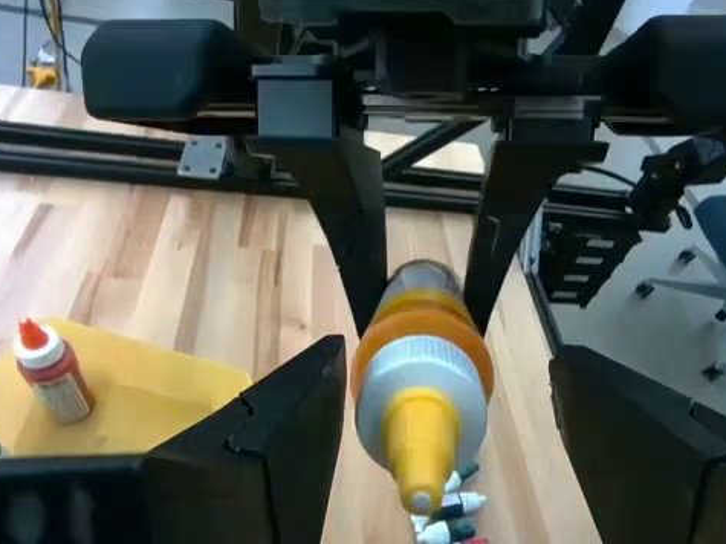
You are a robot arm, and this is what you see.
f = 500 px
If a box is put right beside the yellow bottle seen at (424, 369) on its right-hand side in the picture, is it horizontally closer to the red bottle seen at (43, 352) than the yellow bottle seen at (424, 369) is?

No

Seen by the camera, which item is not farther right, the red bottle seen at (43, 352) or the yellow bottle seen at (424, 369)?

The red bottle

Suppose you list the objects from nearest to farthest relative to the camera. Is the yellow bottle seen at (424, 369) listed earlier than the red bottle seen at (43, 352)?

Yes

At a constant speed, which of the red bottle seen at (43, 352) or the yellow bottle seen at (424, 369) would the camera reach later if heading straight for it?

The red bottle

